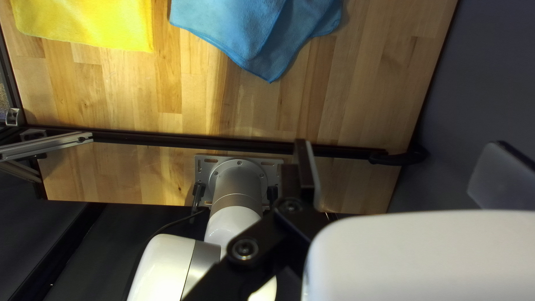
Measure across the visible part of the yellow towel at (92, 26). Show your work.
Real span ≈ 21.1 cm
Opposite edges: (16, 26), (151, 26)
Span in pixels = 151 - 16 = 135 px
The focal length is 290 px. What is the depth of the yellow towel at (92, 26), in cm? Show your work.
Depth = focal length · real span / span in pixels = 290 · 21.1 / 135 = 45.3 cm
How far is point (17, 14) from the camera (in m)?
0.471
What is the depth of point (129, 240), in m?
0.934
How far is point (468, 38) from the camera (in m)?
0.487
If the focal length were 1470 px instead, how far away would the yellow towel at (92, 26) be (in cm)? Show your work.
Depth = focal length · real span / span in pixels = 1470 · 21.1 / 135 = 229.8 cm
